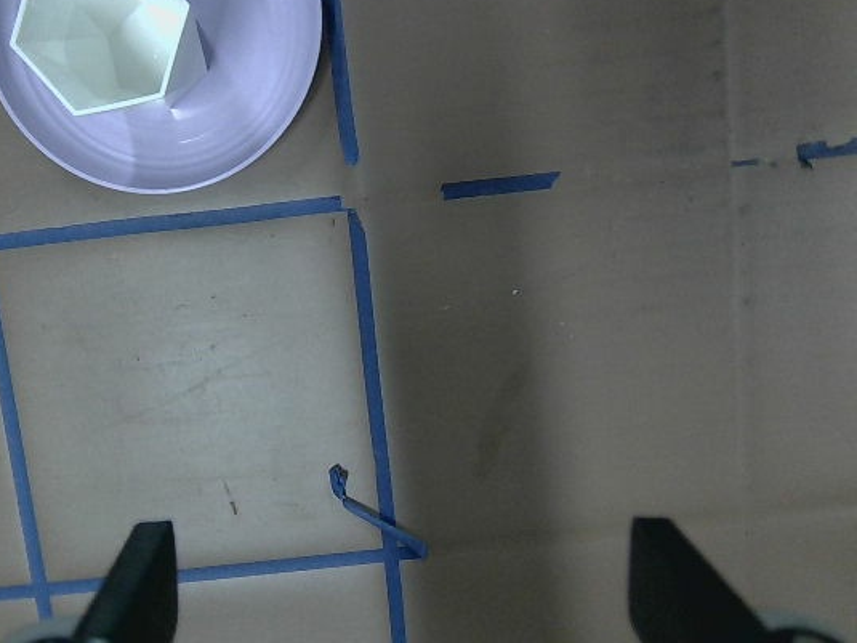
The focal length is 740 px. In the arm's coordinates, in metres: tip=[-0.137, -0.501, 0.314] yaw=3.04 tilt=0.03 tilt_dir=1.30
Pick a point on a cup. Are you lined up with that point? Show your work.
Cup: at (103, 24)
Going straight down, the gripper lands at: (371, 283)
Error right in the picture: about -0.156 m
Error up in the picture: about 0.158 m
Picture right, in the arm's axes = (cos(yaw), sin(yaw)) = (cos(3.04), sin(3.04)) = (-0.995, 0.101)
Picture up, in the arm's axes = (-sin(yaw), cos(yaw)) = (-0.101, -0.995)
Move = error right * picture right + error up * picture up = -0.156 * (-0.995, 0.101) + 0.158 * (-0.101, -0.995) = (0.139, -0.173) m
Goal = tip + move = (-0.137, -0.501) + (0.139, -0.173) = (0.002, -0.674) m
Length of the move = sqrt(0.139^2 + (-0.173)^2) = 0.222 m
Lined up (within 0.02 m)? 0.222 >= 0.02, so no
